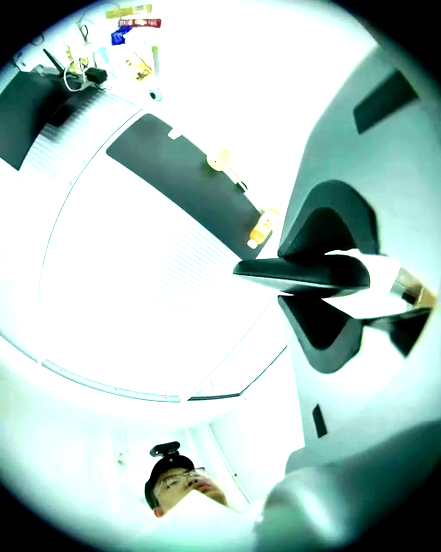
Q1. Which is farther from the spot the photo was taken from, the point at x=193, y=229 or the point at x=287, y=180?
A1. the point at x=193, y=229

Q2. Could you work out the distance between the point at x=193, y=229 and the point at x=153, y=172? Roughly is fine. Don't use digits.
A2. twenty-six centimetres

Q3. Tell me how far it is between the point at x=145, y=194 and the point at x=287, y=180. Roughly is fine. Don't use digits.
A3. forty-nine centimetres

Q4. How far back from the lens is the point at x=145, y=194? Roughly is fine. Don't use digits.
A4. forty centimetres

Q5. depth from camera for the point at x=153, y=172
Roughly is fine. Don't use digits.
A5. thirty-six centimetres

